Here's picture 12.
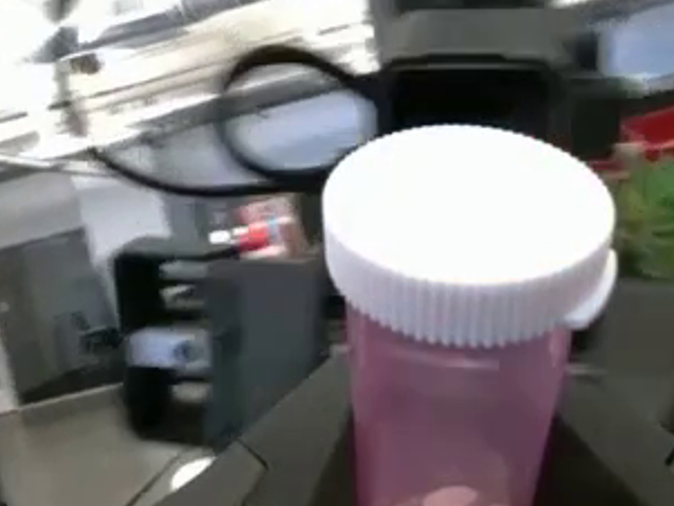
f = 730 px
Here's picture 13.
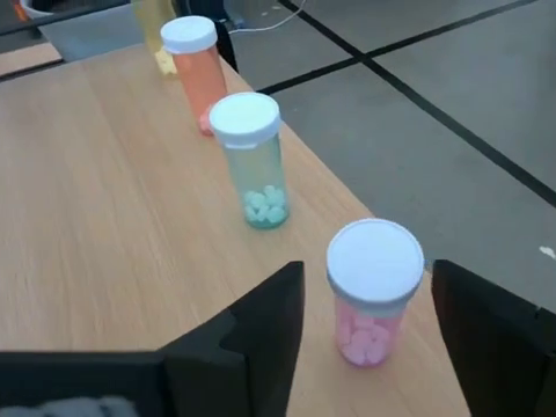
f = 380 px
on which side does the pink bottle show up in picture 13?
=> Right.
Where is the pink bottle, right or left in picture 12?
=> Right.
